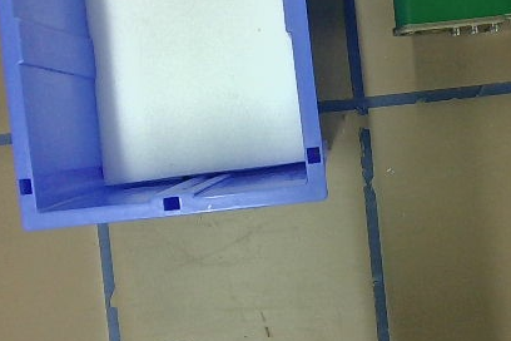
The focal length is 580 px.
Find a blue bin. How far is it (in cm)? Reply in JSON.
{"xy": [48, 53], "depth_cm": 41.9}
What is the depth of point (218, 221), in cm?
51.8
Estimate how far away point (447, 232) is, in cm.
51.0
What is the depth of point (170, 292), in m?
0.52
